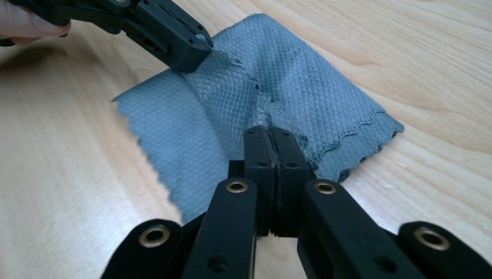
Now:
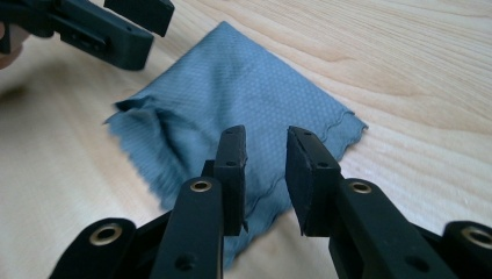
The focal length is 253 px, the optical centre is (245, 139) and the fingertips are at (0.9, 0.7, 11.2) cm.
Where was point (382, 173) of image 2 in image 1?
[401, 188]
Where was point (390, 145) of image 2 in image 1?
[411, 160]
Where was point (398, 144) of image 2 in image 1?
[420, 160]
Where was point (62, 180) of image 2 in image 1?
[65, 158]
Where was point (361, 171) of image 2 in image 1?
[380, 183]
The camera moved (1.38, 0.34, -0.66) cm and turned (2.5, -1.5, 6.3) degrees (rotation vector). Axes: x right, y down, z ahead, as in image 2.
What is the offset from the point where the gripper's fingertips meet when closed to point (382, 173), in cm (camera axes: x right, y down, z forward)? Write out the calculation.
Match in image 1: (401, 188)
Lens distortion: small
Corrected for the turn = (401, 188) rotated by (-2.5, 1.5, -6.3) degrees = (417, 182)
Disparity in x = 417 - 382 = 35 px
Pixels from centre = 417 - 245 = 172 px
Depth = (focal length * move right - pixels from centre * move ahead) / disparity = (253 * 1.38 - 172 * (-0.66)) / 35 = (349.14 - (-113.52)) / 35 = 462.66 / 35 = 13.2 cm
Right of the camera = (x - centre x) * depth / focal length = (382 - 245) * 13.2 / 253 = 7.1 cm
Down from the camera = (y - centre y) * depth / focal length = (173 - 139) * 13.2 / 253 = 1.8 cm
Offset = (right, down, depth) - fingertips = (7.1, 1.8, 13.2) - (0.9, 0.7, 11.2) = (6.2, 1.1, 2.0) cm
Would closing now pinch that exact spot? no
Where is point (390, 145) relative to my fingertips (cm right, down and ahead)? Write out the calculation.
Match in image 1: (411, 160)
Lens distortion: small
Corrected for the turn = (411, 160) rotated by (-2.5, 1.5, -6.3) degrees = (423, 152)
Disparity in x = 423 - 390 = 33 px
Pixels from centre = 423 - 245 = 178 px
Depth = (focal length * move right - pixels from centre * move ahead) / disparity = (253 * 1.38 - 178 * (-0.66)) / 33 = (349.14 - (-117.48)) / 33 = 466.62 / 33 = 14.1 cm
Right of the camera = (x - centre x) * depth / focal length = (390 - 245) * 14.1 / 253 = 8.1 cm
Down from the camera = (y - centre y) * depth / focal length = (145 - 139) * 14.1 / 253 = 0.3 cm
Offset = (right, down, depth) - fingertips = (8.1, 0.3, 14.1) - (0.9, 0.7, 11.2) = (7.2, -0.4, 2.9) cm
Would closing now pinch that exact spot? no
